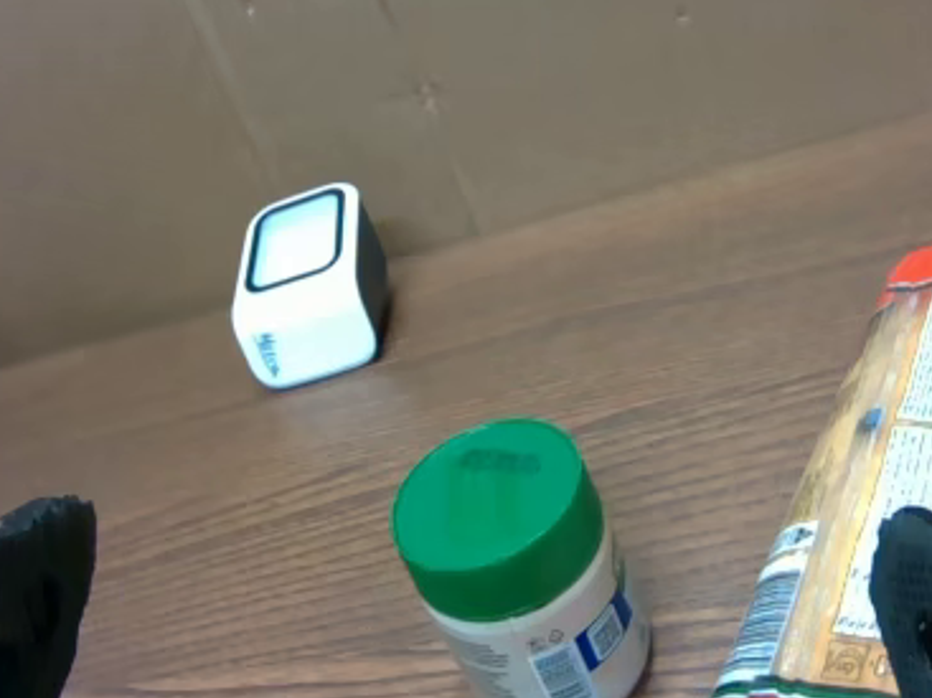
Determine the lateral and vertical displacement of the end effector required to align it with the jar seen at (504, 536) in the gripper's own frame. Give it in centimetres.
right by 0.5cm, then down by 10.8cm
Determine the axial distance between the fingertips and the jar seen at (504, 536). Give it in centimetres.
11.2cm
